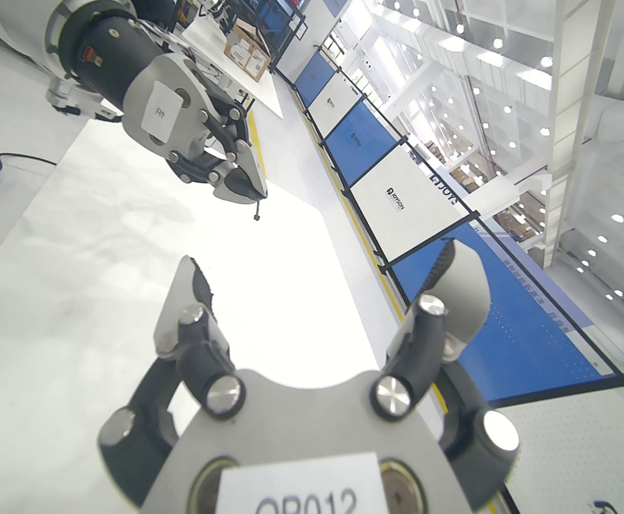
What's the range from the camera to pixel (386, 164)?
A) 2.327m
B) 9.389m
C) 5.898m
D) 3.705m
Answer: A) 2.327m
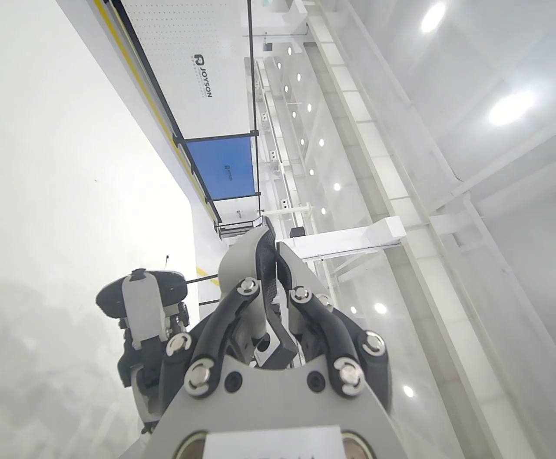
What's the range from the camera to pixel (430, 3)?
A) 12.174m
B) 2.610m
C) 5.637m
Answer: B) 2.610m
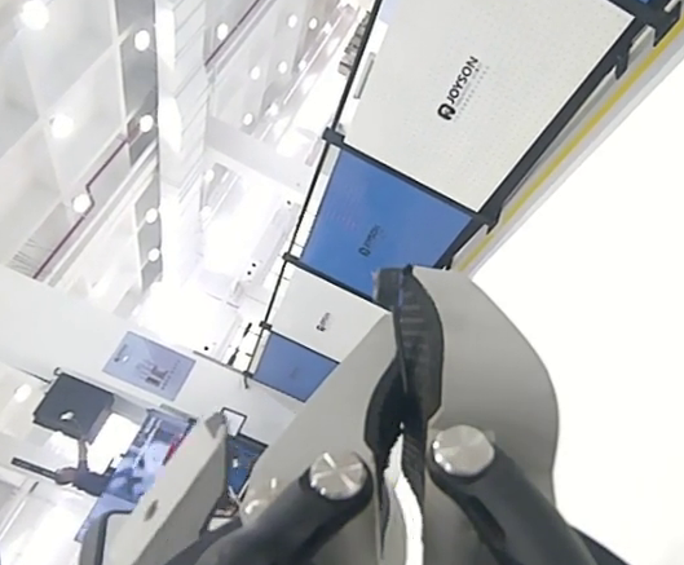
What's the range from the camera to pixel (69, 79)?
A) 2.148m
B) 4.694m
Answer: B) 4.694m
